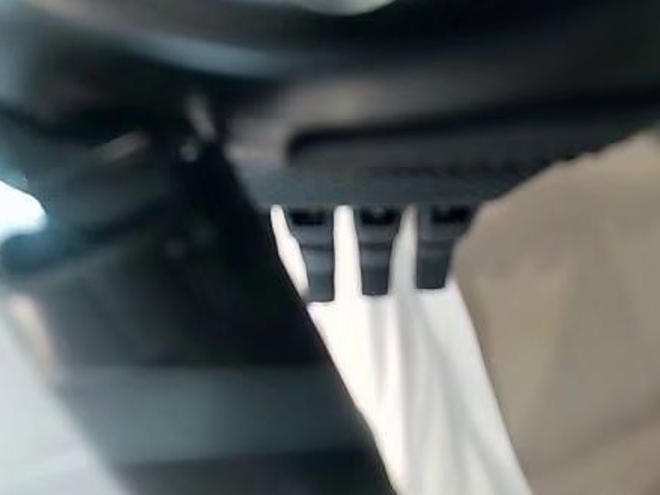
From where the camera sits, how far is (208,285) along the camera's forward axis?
0.065 meters

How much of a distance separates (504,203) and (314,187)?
345 millimetres

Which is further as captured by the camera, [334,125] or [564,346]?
[564,346]

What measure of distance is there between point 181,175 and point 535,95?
47 mm

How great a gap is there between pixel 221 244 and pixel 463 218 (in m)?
0.059

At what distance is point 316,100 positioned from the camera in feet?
0.201

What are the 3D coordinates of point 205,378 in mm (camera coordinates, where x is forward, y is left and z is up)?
(64, 18, -19)

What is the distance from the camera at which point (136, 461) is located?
6.3 centimetres

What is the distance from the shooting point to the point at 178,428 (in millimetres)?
64

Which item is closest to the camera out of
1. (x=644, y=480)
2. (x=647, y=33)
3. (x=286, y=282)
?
(x=647, y=33)

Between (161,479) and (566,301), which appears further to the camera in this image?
(566,301)

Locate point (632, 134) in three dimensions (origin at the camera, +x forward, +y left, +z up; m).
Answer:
(0.063, -0.043, 0.016)

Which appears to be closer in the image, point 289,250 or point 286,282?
point 286,282

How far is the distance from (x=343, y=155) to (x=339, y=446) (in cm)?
4.4

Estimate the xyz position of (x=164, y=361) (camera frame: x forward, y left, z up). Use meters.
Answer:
(0.063, 0.023, -0.016)

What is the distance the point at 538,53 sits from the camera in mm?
54

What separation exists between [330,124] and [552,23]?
2.9cm

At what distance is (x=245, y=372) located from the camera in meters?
0.065

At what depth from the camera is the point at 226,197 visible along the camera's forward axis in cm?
6.7

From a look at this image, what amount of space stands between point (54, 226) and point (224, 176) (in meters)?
0.022

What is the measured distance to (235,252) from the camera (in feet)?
0.220

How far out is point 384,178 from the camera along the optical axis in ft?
0.238

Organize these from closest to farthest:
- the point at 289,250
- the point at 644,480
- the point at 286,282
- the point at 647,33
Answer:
the point at 647,33 → the point at 286,282 → the point at 289,250 → the point at 644,480
